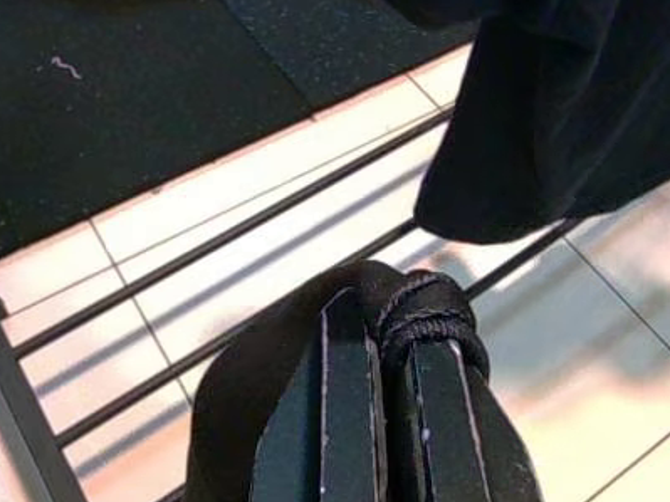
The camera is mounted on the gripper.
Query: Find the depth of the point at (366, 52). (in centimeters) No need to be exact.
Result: 106
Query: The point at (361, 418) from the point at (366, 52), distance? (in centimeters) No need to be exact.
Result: 104
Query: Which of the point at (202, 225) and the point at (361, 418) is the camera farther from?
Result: point at (202, 225)
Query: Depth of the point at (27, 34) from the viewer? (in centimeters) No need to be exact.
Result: 102
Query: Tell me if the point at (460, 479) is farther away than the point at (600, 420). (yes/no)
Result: no
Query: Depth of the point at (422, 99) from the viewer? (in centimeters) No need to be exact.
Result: 104
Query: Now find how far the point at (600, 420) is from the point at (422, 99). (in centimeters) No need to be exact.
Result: 52
